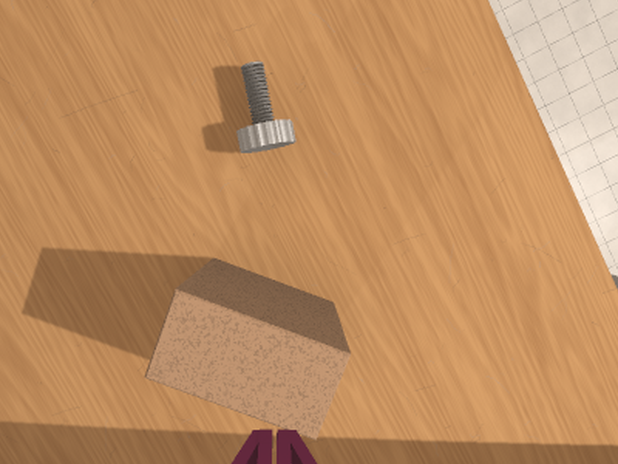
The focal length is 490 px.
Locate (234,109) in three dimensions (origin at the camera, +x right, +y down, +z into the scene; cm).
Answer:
(-4.1, -6.5, 26.4)

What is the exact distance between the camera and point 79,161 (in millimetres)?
264

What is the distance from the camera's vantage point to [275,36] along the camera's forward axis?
26.2cm

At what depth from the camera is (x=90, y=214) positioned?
267mm

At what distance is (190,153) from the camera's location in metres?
0.265

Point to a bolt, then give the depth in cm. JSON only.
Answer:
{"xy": [261, 115], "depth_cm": 24.6}

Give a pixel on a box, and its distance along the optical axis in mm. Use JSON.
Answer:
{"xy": [252, 347], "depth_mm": 184}

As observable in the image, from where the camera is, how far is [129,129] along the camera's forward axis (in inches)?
10.37

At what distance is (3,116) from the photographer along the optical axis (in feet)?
0.856

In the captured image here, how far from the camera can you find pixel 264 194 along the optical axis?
0.268 m

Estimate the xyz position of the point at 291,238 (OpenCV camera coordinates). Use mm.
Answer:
(-11, 4, 271)

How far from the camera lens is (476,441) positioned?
0.283 metres
